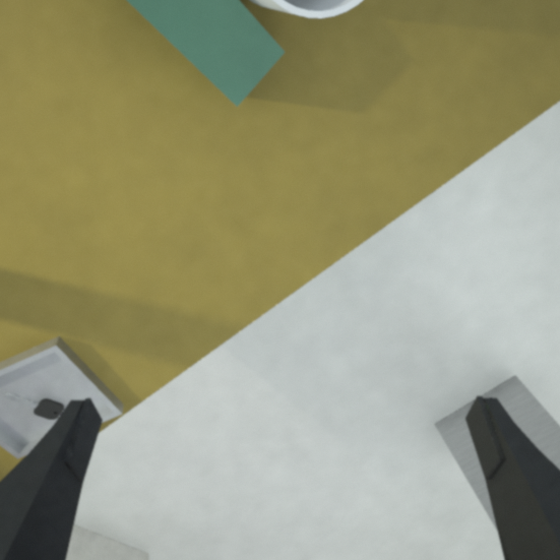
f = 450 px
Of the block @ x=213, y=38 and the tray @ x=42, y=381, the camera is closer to the block.
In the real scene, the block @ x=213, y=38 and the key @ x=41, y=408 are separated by 40 centimetres, point to point.
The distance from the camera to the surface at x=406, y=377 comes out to 162 centimetres.
